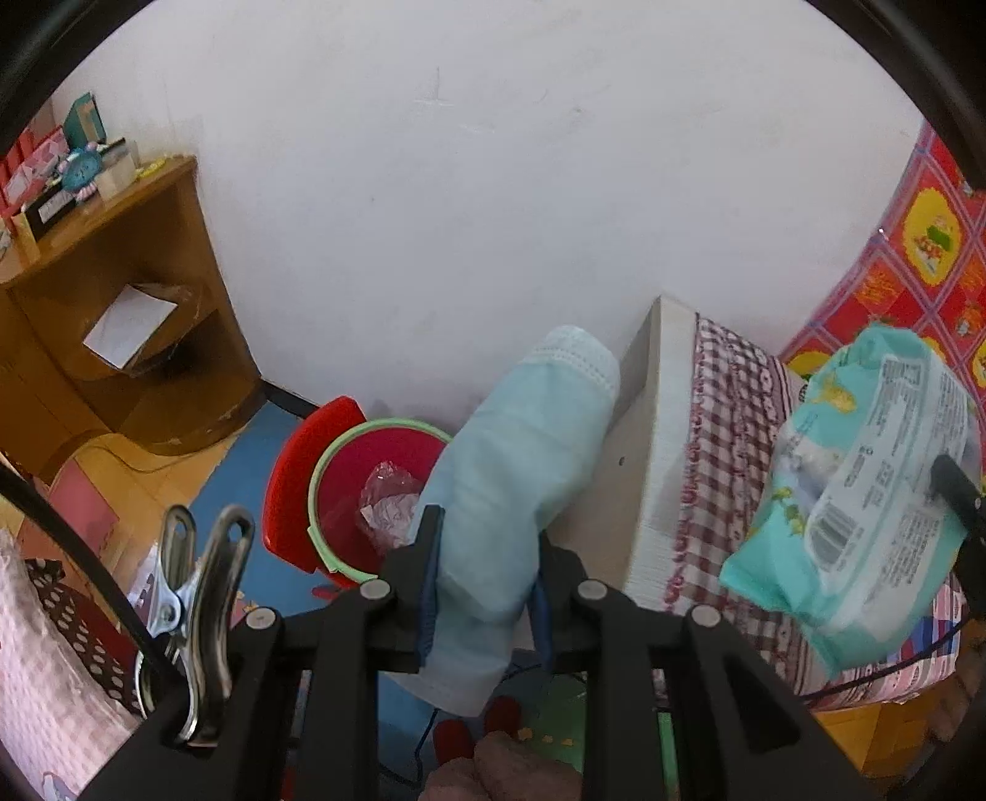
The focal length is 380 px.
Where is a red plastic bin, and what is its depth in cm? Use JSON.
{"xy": [346, 530], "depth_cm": 53.7}
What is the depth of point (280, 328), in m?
0.781
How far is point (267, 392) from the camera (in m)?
1.042
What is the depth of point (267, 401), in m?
1.087
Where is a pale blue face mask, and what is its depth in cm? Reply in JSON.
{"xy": [512, 481], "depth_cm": 10.8}
